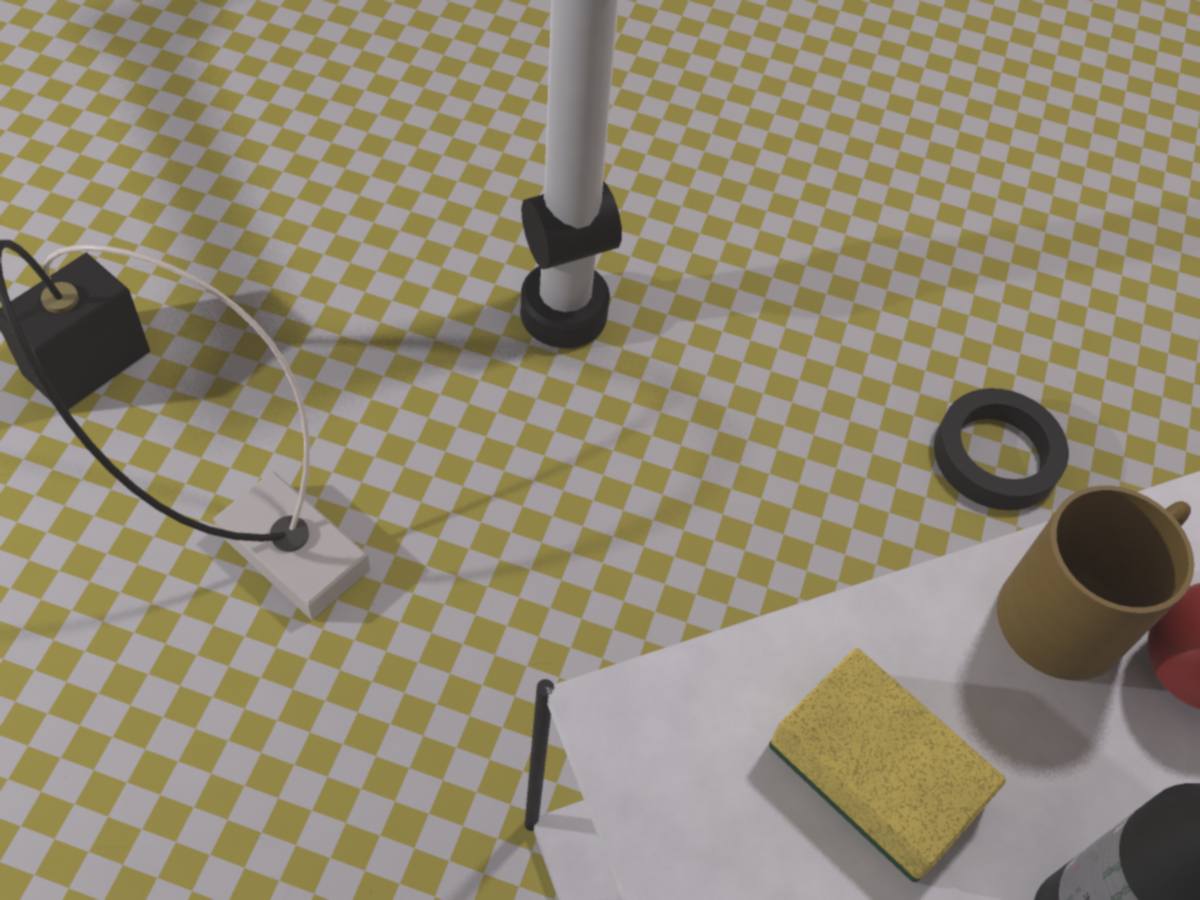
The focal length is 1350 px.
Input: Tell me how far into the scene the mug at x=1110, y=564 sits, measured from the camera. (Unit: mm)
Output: 796
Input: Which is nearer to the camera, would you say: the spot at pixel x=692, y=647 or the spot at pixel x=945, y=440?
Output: spot at pixel x=692, y=647
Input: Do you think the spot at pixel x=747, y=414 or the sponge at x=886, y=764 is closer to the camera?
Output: sponge at x=886, y=764
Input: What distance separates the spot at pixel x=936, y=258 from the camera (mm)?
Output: 1284
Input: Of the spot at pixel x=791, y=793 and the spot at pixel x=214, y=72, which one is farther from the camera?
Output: spot at pixel x=214, y=72
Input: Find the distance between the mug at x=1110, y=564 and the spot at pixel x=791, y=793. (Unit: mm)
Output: 238
